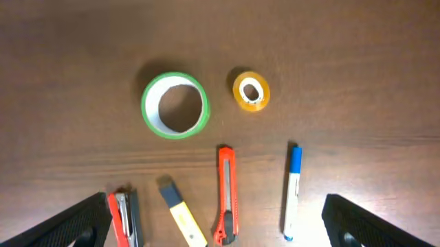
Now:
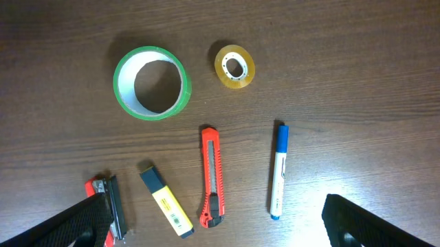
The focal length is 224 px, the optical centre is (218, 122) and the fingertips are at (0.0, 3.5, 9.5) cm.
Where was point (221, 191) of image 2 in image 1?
[236, 209]
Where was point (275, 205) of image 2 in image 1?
[288, 226]
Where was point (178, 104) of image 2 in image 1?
[198, 125]
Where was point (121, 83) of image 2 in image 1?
[148, 104]
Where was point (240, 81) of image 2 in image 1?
[256, 105]
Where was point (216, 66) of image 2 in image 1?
[234, 91]
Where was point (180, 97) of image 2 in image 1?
[200, 118]
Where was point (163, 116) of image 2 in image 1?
[184, 136]
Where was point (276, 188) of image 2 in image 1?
[289, 208]
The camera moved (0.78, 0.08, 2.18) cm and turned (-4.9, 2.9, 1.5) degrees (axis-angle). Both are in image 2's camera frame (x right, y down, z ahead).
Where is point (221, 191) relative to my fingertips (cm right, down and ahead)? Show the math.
Same point in image 1: (236, 209)
Lens distortion: small
With the camera's turn undone = (236, 209) rotated by (4.9, -2.9, -1.5) degrees = (226, 187)
Parallax in x = 226 − 221 = 5 px, too small to triangulate
Depth by eye ≈ 32.5 cm
Right of the camera = (x − centre x) × depth / focal length = (221 − 218) × 32.5 / 224 = 0.4 cm
Down from the camera = (y − centre y) × depth / focal length = (191 − 122) × 32.5 / 224 = 10.0 cm
Offset = (right, down, depth) − fingertips = (0.4, 10.0, 32.5) − (0.0, 3.5, 9.5) = (0.4, 6.5, 23.0) cm
Between the fingers? no
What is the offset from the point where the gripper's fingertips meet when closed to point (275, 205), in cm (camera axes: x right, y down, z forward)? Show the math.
Same point in image 1: (288, 226)
Lens distortion: small
With the camera's turn undone = (288, 226) rotated by (4.9, -2.9, -1.5) degrees = (276, 201)
Parallax in y = 201 − 205 = -4 px, too small to triangulate
Depth by eye ≈ 32.2 cm
Right of the camera = (x − centre x) × depth / focal length = (275 − 218) × 32.2 / 224 = 8.2 cm
Down from the camera = (y − centre y) × depth / focal length = (205 − 122) × 32.2 / 224 = 11.9 cm
Offset = (right, down, depth) − fingertips = (8.2, 11.9, 32.2) − (0.0, 3.5, 9.5) = (8.2, 8.4, 22.7) cm
Between the fingers? no
